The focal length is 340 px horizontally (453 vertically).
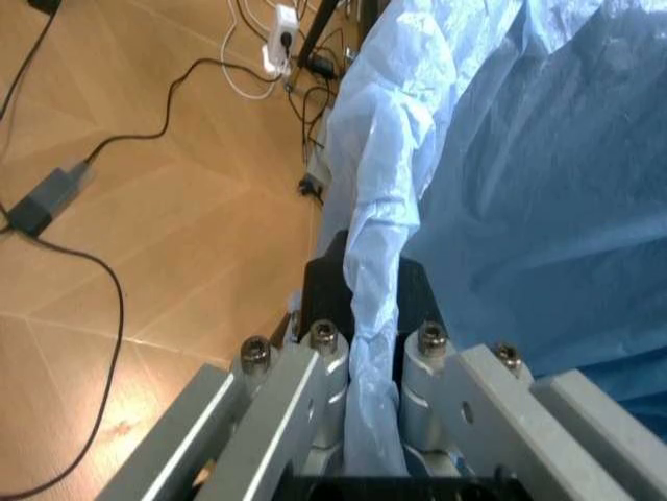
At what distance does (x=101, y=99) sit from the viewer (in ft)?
2.985

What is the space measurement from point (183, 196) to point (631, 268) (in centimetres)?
93.9

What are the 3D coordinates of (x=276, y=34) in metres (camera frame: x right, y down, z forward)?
(-0.192, -0.548, 1.132)

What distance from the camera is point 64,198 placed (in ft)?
2.526

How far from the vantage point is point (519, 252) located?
0.195 meters

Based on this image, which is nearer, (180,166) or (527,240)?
(527,240)

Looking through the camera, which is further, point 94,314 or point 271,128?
point 271,128

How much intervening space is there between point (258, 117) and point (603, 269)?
107.8cm

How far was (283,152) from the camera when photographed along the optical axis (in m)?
1.116

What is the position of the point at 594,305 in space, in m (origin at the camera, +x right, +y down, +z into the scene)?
(0.144, 0.022, 0.186)

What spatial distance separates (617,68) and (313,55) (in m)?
1.285

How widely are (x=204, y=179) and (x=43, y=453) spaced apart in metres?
0.580

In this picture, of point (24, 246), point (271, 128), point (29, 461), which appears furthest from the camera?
point (271, 128)

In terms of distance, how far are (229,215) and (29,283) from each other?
17.65 inches

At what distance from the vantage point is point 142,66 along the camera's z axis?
0.999 metres

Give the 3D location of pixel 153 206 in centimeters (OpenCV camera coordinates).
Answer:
(-46.9, -9.1, 87.4)

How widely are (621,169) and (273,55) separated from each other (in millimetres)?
1179

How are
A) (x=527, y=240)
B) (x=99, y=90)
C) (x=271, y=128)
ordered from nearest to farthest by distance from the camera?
(x=527, y=240) → (x=99, y=90) → (x=271, y=128)

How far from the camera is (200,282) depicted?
2.823ft

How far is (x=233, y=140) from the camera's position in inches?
41.35

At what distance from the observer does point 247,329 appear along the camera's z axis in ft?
2.854

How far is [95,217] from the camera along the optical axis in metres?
0.803

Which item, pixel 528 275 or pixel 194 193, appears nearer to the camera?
pixel 528 275
